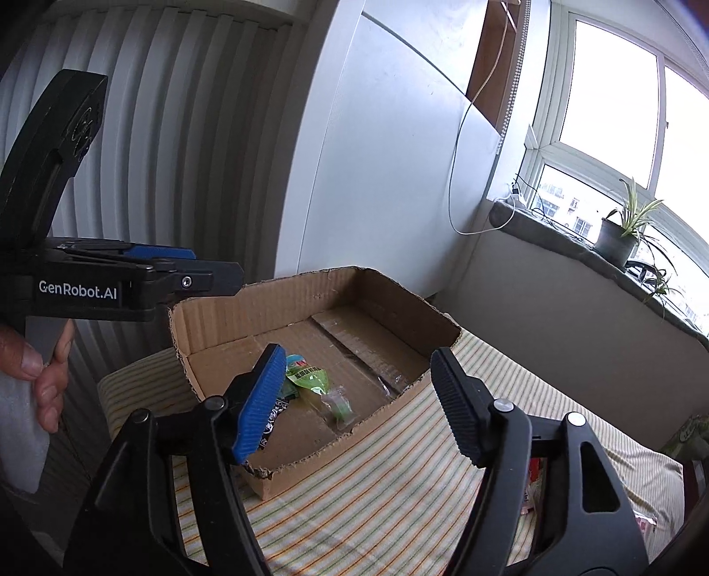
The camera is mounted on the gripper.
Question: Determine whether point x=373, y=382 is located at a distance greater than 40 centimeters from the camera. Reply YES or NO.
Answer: NO

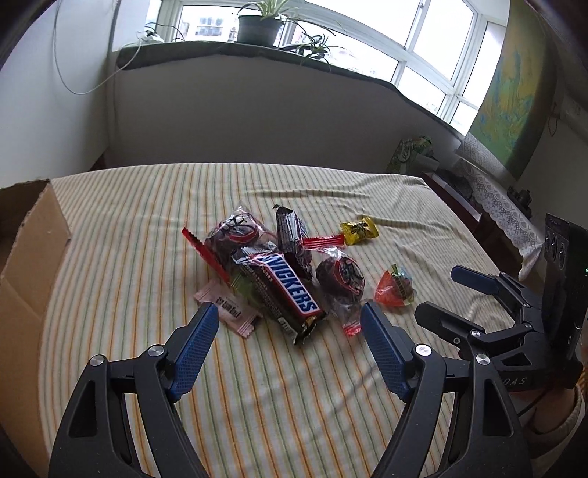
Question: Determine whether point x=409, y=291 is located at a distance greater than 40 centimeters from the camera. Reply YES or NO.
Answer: NO

